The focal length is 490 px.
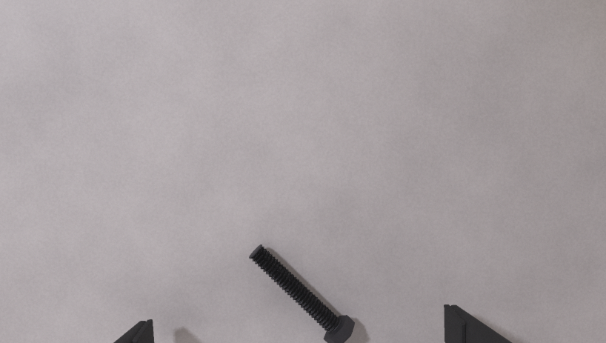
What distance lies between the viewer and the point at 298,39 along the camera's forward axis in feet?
0.505

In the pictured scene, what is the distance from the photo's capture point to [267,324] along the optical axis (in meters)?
0.159

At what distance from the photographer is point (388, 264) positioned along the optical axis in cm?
16.0

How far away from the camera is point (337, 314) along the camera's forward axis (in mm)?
160

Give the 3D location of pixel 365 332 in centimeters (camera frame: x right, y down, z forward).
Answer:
(2.1, 5.3, 16.1)

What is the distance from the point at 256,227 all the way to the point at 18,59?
0.090m

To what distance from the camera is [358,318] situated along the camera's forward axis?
16.0 cm

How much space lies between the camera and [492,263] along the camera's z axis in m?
0.161

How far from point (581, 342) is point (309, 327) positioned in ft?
0.300

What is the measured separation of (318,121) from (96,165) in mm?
71

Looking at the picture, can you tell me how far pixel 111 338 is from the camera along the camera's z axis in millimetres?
157

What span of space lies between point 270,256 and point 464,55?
0.089m

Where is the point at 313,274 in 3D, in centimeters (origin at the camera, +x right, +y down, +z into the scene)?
(0.4, 3.4, 15.9)

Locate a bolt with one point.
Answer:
(305, 298)

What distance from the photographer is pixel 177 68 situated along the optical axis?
15.3 cm
